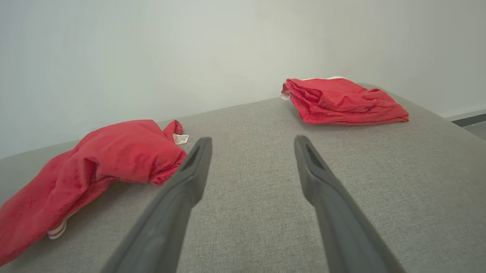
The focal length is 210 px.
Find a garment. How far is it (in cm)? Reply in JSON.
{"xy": [332, 101], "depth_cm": 29.3}
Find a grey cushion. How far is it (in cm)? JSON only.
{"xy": [437, 187], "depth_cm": 21.3}
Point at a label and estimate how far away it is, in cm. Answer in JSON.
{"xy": [180, 138], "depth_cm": 36.6}
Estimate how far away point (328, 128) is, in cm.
32.5
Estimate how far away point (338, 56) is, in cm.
62.3
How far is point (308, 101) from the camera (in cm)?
31.8
